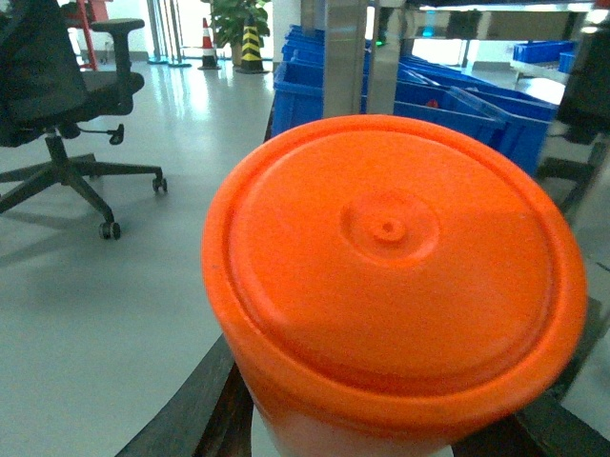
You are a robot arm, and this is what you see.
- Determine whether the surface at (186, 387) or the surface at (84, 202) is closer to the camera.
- the surface at (186, 387)
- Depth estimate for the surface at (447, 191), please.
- 6.1 centimeters
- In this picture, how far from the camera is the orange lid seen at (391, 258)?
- 6.0 centimeters
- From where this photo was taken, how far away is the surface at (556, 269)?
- 6.0 centimeters
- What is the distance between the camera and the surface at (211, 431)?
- 6.4 centimeters
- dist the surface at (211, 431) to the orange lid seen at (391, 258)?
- 4.1 centimeters
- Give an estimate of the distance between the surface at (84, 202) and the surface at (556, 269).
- 163.5 centimeters
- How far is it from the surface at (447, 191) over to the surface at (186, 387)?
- 5.7 centimeters
